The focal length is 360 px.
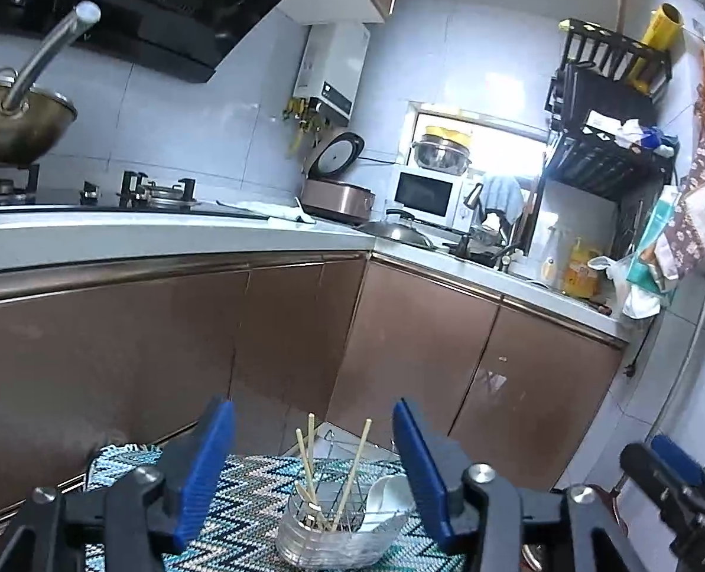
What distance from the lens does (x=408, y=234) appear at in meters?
1.240

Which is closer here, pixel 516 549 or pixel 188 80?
pixel 516 549

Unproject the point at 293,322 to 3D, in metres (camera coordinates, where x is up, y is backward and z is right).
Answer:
(-0.088, -0.866, -0.141)

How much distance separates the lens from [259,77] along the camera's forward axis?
47.92 inches

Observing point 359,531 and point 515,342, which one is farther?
point 515,342

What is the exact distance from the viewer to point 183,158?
104.8cm

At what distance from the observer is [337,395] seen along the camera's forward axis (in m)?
1.299

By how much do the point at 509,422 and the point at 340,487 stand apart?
0.863 meters

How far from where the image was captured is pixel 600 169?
1044 millimetres

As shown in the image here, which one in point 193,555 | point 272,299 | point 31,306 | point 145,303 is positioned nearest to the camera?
point 31,306

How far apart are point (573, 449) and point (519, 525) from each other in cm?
125.4

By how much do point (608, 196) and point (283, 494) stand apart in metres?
1.647

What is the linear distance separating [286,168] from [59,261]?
135.8 cm

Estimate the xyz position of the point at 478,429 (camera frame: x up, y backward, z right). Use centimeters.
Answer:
(-46.9, -109.7, 43.3)

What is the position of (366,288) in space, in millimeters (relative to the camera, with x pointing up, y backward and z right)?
(-10, -1218, 46)

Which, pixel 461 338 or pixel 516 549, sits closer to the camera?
pixel 516 549

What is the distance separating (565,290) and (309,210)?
117.5cm

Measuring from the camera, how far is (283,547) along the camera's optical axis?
345mm

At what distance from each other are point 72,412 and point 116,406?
81mm

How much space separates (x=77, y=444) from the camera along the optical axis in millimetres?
369

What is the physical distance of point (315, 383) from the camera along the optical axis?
3.718 ft

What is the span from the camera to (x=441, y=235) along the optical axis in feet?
5.346

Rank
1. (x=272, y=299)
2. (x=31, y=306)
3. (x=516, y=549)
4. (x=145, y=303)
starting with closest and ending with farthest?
1. (x=516, y=549)
2. (x=31, y=306)
3. (x=145, y=303)
4. (x=272, y=299)
